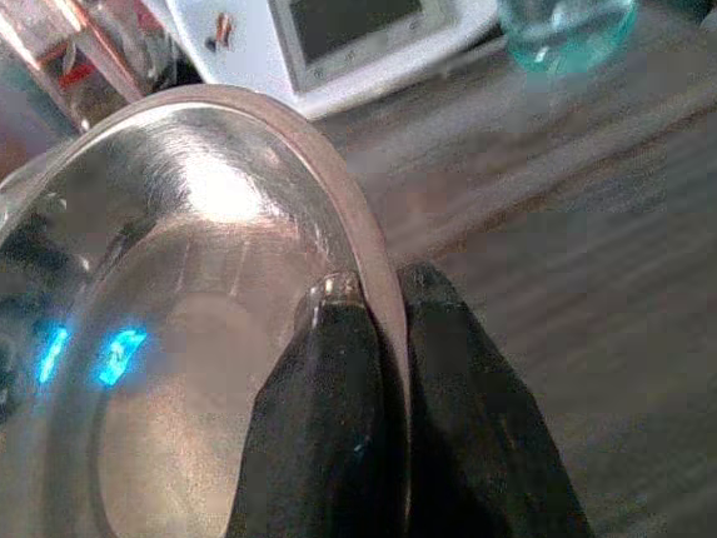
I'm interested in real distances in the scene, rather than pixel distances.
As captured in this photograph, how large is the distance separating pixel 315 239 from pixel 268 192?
0.022 metres

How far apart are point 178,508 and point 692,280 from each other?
143 millimetres

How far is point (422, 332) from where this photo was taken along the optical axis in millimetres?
72

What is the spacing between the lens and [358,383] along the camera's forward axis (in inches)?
2.51

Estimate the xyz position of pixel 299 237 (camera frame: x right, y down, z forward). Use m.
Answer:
(-0.015, -0.008, 0.131)

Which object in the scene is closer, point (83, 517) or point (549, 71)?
point (83, 517)

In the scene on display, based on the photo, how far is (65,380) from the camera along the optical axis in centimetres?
16.7

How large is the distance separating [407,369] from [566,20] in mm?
225

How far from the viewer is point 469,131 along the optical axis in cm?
23.4

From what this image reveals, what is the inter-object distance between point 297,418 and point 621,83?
206 millimetres

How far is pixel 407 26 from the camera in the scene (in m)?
0.301

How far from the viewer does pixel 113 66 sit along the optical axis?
0.474m

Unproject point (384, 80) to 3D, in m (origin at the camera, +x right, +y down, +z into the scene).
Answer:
(0.016, -0.114, 0.307)

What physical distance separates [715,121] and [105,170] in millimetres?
193

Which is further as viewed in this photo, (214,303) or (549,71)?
(549,71)

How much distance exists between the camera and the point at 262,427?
0.064 meters

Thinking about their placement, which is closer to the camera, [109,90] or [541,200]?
[541,200]

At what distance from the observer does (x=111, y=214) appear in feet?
0.532

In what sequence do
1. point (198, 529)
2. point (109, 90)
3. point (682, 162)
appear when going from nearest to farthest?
1. point (198, 529)
2. point (682, 162)
3. point (109, 90)

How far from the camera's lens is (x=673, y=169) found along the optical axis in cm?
15.8

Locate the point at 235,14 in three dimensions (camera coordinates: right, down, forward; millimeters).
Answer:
(-83, -172, 338)

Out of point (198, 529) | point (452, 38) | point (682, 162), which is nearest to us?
point (198, 529)
